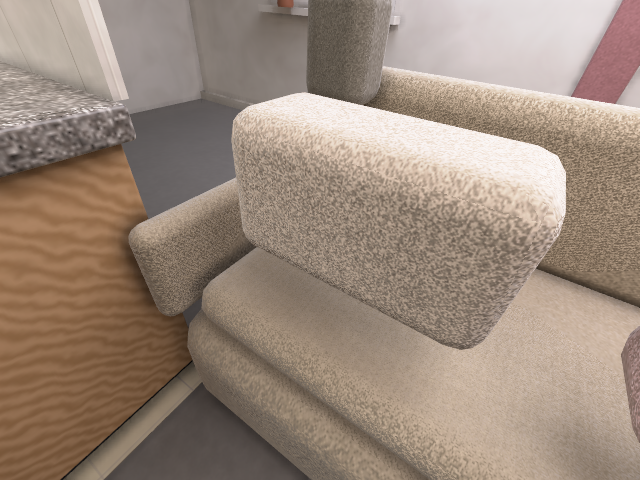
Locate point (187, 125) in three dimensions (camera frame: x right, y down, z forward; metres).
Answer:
(-1.376, -1.189, 3.111)

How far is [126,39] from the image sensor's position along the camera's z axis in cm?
299.8

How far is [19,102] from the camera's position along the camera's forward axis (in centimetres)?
53.4

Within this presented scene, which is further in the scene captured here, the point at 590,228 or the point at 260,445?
the point at 260,445

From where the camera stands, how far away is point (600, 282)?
0.791 m

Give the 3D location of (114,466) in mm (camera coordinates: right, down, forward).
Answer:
(-595, 656, 868)

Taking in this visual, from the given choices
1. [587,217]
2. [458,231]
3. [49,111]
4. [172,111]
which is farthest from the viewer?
[172,111]

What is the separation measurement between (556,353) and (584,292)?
269 mm

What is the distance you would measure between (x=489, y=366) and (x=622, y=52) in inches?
88.76

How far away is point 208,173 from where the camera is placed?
2.315 metres

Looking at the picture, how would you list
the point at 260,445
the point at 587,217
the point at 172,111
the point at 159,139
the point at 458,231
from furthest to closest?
the point at 172,111 > the point at 159,139 > the point at 260,445 > the point at 587,217 > the point at 458,231

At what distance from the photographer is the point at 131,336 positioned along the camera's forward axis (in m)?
0.820

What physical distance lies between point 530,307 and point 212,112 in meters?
3.666

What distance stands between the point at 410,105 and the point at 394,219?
1.971 feet

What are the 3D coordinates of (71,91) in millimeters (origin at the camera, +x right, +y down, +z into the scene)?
(-503, -301, 607)

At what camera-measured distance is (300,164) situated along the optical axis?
41.6 cm

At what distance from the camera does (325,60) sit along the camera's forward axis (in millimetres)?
753

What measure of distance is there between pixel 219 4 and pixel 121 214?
11.535 feet

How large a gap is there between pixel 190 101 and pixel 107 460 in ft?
12.819

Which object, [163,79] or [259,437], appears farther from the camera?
[163,79]

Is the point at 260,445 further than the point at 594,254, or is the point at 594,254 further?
the point at 260,445

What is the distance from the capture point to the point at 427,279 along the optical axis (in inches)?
15.43

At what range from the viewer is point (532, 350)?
0.658m
